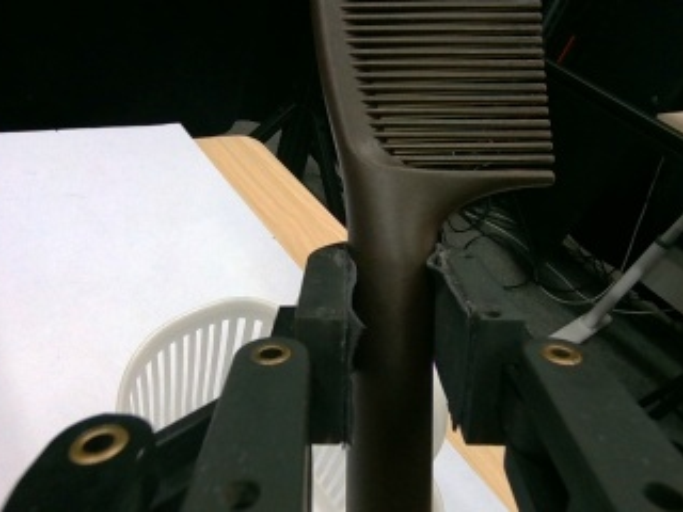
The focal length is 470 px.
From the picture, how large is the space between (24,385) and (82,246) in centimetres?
11.7

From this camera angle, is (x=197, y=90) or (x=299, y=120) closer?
(x=197, y=90)

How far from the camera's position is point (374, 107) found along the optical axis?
98 mm

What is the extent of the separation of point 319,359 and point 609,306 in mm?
1563

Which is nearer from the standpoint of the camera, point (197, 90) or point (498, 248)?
point (197, 90)

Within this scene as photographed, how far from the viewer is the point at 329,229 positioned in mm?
471

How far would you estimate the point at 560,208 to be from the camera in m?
1.42

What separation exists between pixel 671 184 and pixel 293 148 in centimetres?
115.2

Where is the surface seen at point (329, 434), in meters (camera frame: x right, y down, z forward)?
(-0.002, 0.030, 0.077)

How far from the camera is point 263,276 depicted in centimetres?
37.6

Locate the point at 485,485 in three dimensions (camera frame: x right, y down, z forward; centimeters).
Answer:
(9.1, 14.5, 29.0)

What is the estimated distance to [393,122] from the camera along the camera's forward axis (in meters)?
0.10

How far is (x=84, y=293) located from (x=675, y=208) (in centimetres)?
155.8

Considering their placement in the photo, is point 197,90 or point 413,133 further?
point 197,90

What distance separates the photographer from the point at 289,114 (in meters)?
1.47

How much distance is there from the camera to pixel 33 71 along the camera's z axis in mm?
813

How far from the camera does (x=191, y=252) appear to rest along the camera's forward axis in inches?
14.64

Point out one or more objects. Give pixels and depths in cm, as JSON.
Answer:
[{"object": "basket", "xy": [188, 361], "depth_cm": 22.3}]
